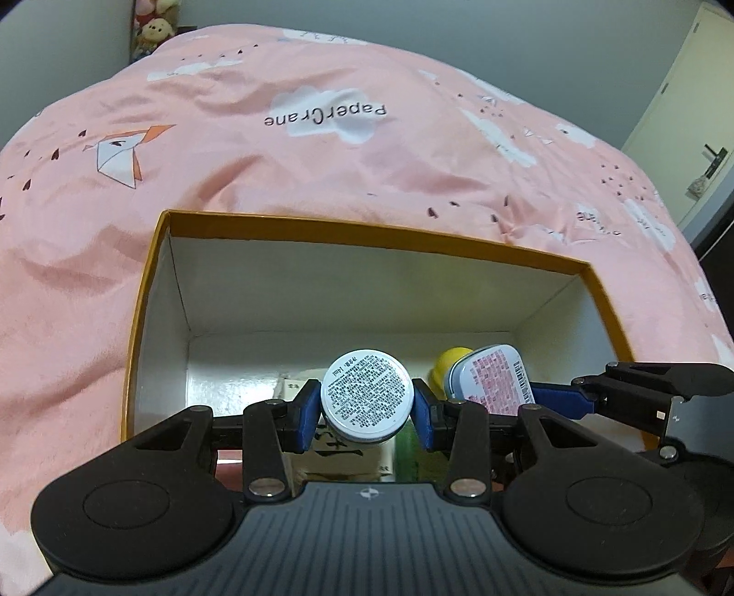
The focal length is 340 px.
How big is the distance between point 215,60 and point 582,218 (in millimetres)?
752

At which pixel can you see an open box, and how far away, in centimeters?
(367, 232), 17.0 centimeters

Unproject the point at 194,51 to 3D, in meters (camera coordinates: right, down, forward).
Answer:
(-0.404, -0.594, 0.551)

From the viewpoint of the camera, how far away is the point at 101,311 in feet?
0.563

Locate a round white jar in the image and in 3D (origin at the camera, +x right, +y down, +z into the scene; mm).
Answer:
(367, 397), at (0, 35, 131)

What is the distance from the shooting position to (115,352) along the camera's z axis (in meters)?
0.159

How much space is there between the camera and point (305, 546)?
46 mm

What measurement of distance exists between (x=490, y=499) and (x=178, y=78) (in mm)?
594

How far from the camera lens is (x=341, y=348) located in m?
0.251

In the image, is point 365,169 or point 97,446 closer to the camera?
point 97,446

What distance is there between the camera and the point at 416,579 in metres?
0.040

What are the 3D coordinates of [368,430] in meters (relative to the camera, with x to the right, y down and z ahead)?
(0.000, 0.047, 0.123)

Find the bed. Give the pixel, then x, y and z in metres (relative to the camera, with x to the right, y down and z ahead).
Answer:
(321,151), at (-0.058, -0.194, 0.397)

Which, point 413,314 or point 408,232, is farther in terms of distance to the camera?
point 413,314

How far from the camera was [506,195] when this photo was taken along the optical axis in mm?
415

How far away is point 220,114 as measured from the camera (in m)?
0.394

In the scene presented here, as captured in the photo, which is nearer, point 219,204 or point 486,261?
point 486,261

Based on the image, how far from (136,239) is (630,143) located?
9.362 feet

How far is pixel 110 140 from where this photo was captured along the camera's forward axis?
256 millimetres

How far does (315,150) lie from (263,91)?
0.146 m
